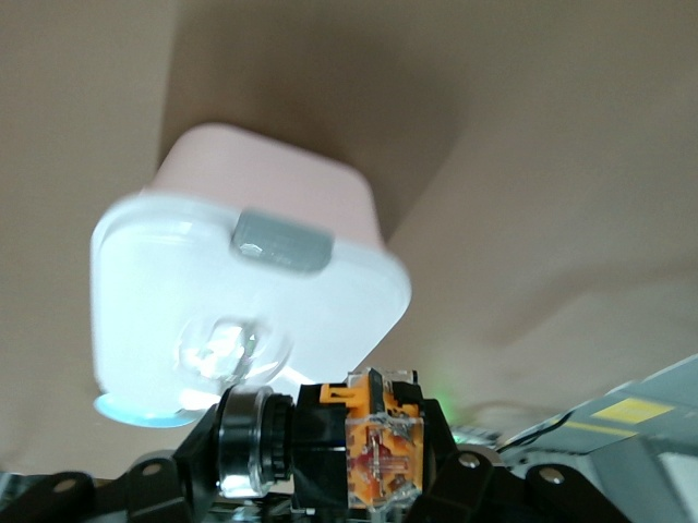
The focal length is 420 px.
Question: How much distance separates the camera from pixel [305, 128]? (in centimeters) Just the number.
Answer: 38.4

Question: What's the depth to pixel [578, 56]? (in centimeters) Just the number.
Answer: 33.8

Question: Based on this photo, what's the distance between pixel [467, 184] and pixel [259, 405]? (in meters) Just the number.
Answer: 0.360

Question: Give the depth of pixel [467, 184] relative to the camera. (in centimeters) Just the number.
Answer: 43.7

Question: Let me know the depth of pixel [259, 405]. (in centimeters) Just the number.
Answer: 13.5

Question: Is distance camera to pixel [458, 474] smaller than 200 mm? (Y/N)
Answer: Y.

